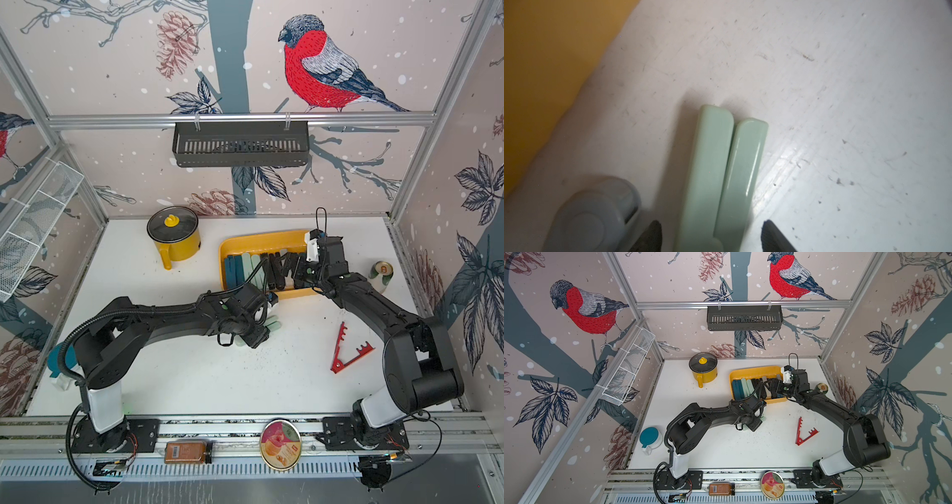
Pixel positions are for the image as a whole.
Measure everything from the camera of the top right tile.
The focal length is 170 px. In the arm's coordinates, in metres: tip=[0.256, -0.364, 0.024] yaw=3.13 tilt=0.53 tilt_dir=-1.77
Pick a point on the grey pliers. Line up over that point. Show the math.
Grey pliers: at (588, 227)
Where the gripper would land: (711, 228)
Offset right in the image ≈ -0.055 m
Offset up in the image ≈ 0.011 m
Image right, in the arm's axes = (cos(yaw), sin(yaw)) = (cos(3.13), sin(3.13)) = (-1.000, 0.012)
Image up, in the arm's axes = (-sin(yaw), cos(yaw)) = (-0.012, -1.000)
Move = offset right * image right + offset up * image up = -0.055 * (-1.000, 0.012) + 0.011 * (-0.012, -1.000) = (0.055, -0.012) m
Target = tip + move = (0.256, -0.364) + (0.055, -0.012) = (0.311, -0.376) m
Distance to move = sqrt(0.055^2 + (-0.012)^2) = 0.056 m
Lined up before the move (within 0.02 m)? 0.056 >= 0.02, so no
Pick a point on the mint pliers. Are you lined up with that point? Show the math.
Mint pliers: at (719, 188)
Where the gripper would land: (711, 228)
Offset right in the image ≈ 0.002 m
Offset up in the image ≈ 0.025 m
Image right, in the arm's axes = (cos(yaw), sin(yaw)) = (cos(3.13), sin(3.13)) = (-1.000, 0.012)
Image up, in the arm's axes = (-sin(yaw), cos(yaw)) = (-0.012, -1.000)
Move = offset right * image right + offset up * image up = 0.002 * (-1.000, 0.012) + 0.025 * (-0.012, -1.000) = (-0.002, -0.025) m
Target = tip + move = (0.256, -0.364) + (-0.002, -0.025) = (0.254, -0.389) m
Distance to move = sqrt((-0.002)^2 + (-0.025)^2) = 0.025 m
Lined up (within 0.02 m)? 0.025 >= 0.02, so no
